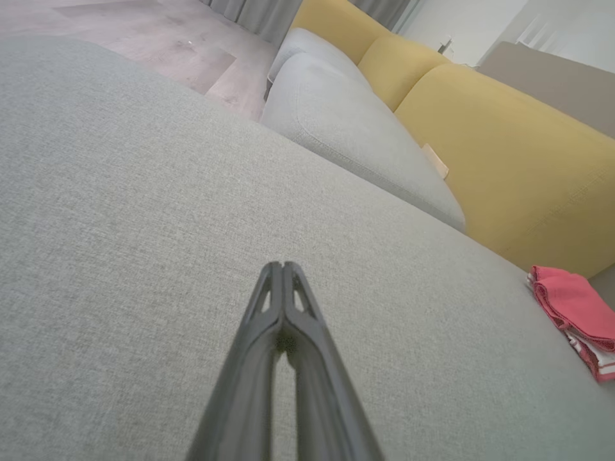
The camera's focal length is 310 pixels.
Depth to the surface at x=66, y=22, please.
121.8 cm or so.
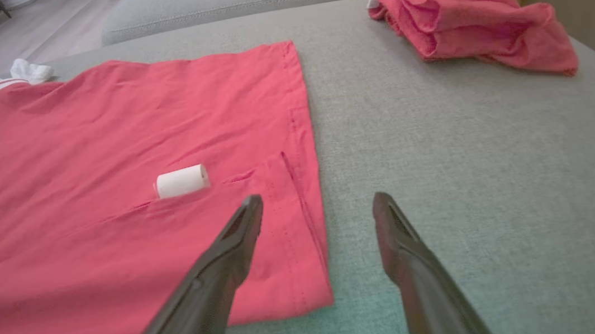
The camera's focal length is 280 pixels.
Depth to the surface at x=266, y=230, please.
14.8 cm or so.
